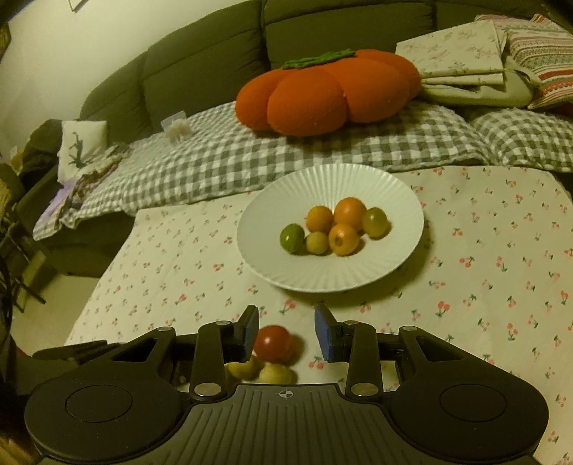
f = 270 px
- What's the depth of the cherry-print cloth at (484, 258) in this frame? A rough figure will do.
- 24 centimetres
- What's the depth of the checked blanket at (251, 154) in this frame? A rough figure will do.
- 45 centimetres
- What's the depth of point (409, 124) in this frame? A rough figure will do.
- 39 centimetres
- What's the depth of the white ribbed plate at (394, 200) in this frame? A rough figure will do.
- 30 centimetres
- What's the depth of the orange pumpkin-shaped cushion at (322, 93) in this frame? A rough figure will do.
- 35 centimetres
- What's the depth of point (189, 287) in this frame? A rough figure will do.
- 34 centimetres
